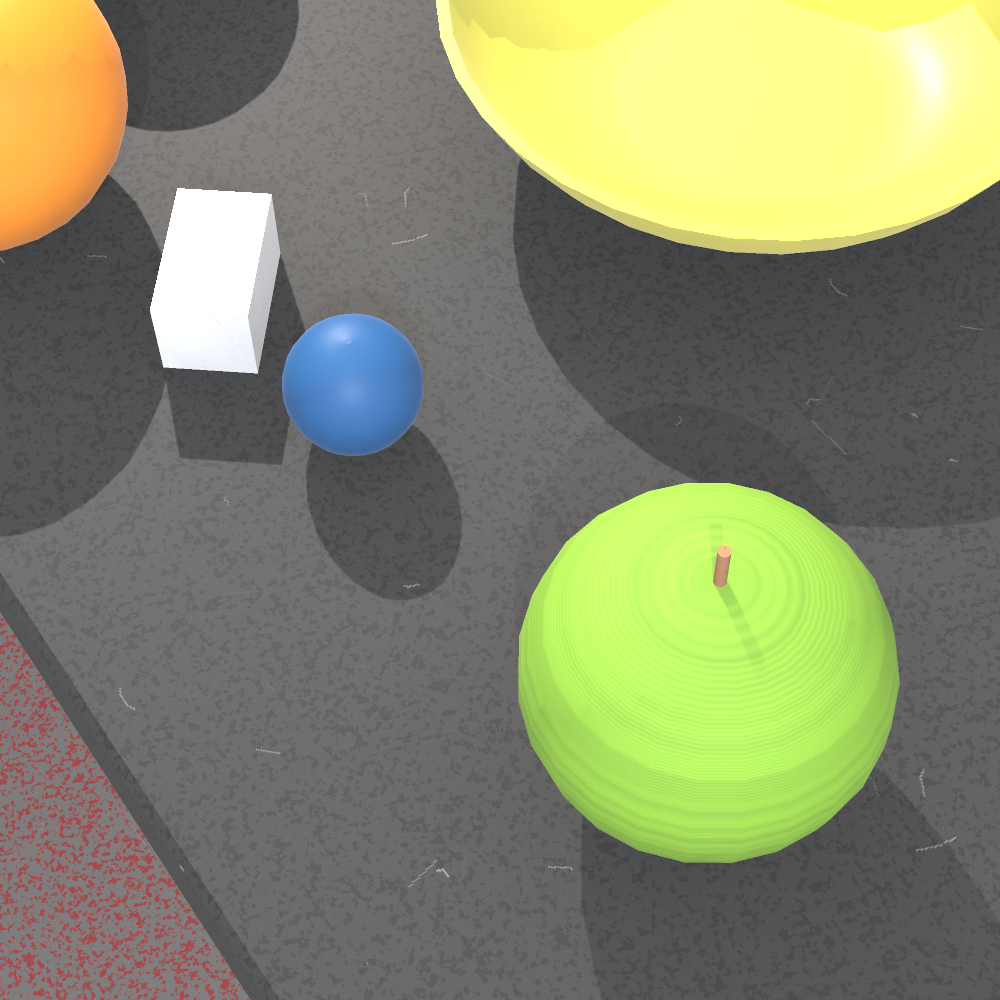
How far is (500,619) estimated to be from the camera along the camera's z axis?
1.481 feet

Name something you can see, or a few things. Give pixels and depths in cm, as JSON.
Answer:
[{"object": "ball", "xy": [353, 384], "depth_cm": 45.1}]

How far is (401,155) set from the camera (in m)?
0.525

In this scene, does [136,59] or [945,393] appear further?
[136,59]

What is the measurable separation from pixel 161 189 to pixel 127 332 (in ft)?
0.148

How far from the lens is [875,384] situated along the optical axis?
1.590 feet

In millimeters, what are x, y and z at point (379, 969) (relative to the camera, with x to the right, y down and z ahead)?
(-24, 92, 408)

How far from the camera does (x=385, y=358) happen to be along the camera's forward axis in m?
0.454

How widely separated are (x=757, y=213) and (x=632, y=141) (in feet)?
0.125

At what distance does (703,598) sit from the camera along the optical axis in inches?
14.78

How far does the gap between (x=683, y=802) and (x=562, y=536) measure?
10.0 centimetres

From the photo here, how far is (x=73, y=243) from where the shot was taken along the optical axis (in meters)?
0.510

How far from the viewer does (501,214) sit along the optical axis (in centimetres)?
51.4

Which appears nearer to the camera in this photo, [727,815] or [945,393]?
[727,815]

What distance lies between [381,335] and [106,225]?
0.316 ft

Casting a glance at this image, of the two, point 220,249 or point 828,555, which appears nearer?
point 828,555

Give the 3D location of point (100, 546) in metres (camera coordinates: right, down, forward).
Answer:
(-0.088, 0.010, 0.462)

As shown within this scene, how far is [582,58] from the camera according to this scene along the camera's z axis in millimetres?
536
